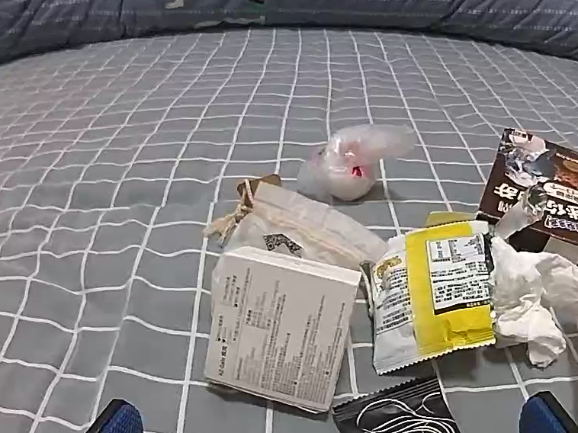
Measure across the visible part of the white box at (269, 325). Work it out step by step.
Physical size ≈ 7.0 cm
Edges: (212, 313), (346, 343)
Size in the image = sqrt((346 - 212)^2 + (343 - 313)^2) = 137 px
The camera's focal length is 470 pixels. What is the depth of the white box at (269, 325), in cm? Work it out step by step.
Distance = focal length * physical size / size in the image = 470 * 7.0 / 137 = 24.0 cm
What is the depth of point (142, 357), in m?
0.259
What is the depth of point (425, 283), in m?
0.278
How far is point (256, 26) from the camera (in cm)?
84.2
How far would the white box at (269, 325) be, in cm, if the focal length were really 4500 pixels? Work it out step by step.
Distance = focal length * physical size / size in the image = 4500 * 7.0 / 137 = 229.9 cm
